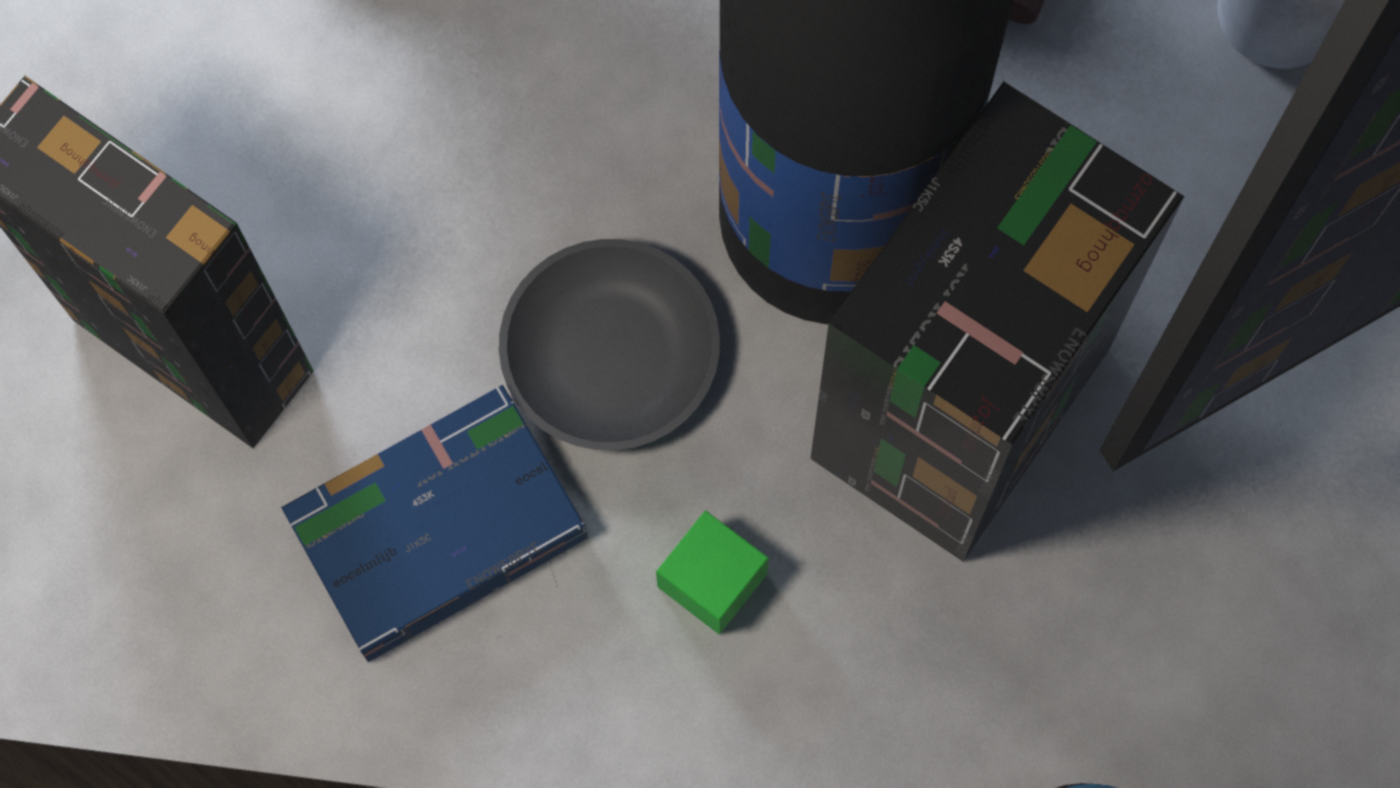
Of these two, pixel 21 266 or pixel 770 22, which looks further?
pixel 21 266

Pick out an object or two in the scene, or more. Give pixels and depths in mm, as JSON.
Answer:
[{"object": "cube", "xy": [712, 572], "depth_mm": 923}, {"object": "box", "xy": [985, 318], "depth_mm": 803}]

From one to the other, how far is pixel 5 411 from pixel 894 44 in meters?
0.396

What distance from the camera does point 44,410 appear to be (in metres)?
0.970

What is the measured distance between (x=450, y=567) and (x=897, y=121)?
25.0 centimetres

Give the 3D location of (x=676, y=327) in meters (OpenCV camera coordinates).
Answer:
(-0.009, -0.024, 0.972)

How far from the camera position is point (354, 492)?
93.9cm

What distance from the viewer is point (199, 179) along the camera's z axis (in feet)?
3.263

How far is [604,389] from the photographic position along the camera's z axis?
38.06 inches

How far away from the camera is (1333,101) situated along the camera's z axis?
53.3 centimetres

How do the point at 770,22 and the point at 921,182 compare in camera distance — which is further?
the point at 921,182

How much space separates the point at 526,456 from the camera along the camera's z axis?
942 millimetres

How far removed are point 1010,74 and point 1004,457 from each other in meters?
0.241

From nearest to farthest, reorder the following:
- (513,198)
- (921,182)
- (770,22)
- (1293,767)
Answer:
1. (770,22)
2. (921,182)
3. (1293,767)
4. (513,198)

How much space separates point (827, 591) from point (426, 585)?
143 mm

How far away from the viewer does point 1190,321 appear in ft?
2.233

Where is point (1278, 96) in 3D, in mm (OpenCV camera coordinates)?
(218, -112, 1001)

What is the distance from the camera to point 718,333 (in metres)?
0.960
